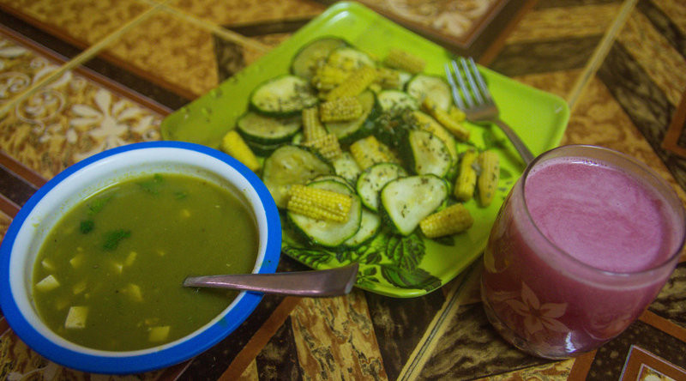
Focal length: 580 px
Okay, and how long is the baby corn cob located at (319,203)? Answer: The maximum extent of the baby corn cob located at (319,203) is roughly 3.6 centimeters.
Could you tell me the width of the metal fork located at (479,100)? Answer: A grasp on the metal fork located at (479,100) requires a jaw opening of about 2.4 centimeters.
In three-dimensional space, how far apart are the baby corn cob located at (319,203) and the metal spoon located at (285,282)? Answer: The actual distance between the baby corn cob located at (319,203) and the metal spoon located at (285,282) is close to 8.3 centimeters.
